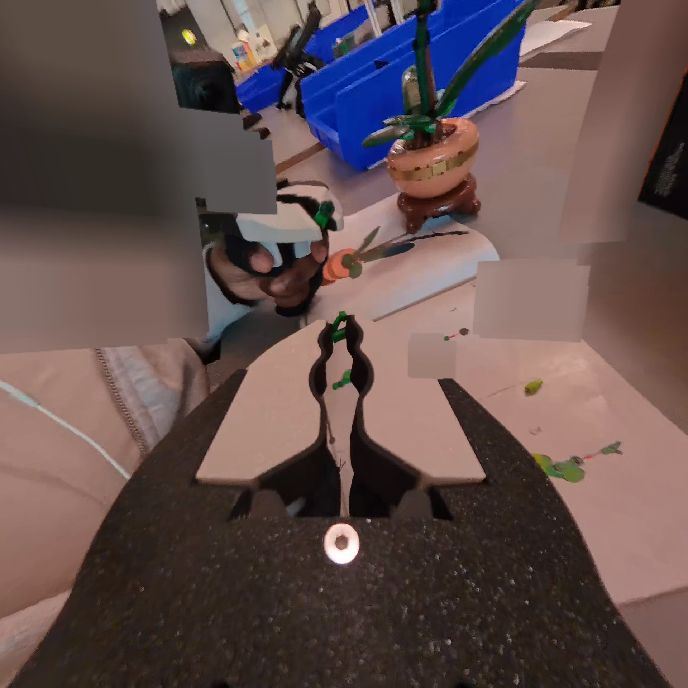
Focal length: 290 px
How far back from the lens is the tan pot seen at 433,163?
approximately 24.6 cm
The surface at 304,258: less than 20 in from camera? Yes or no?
yes
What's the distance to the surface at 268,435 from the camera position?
approximately 7.2 cm
